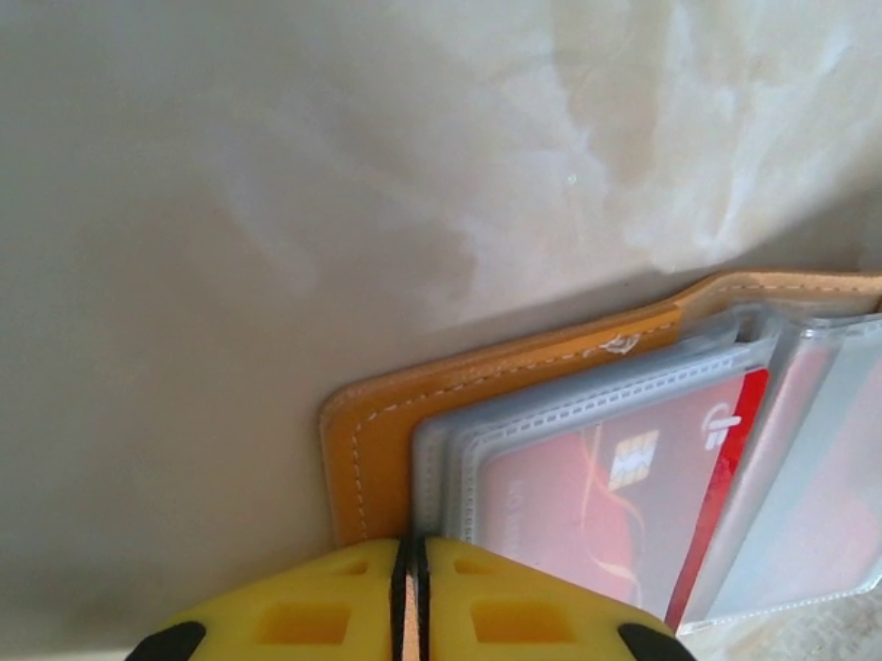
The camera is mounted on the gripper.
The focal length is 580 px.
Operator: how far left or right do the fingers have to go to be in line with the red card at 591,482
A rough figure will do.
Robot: It's 1 inch to the right.
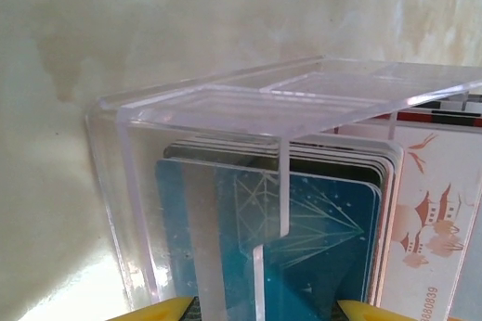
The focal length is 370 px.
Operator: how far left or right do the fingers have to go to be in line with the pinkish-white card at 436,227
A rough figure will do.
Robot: It's 2 inches to the right.
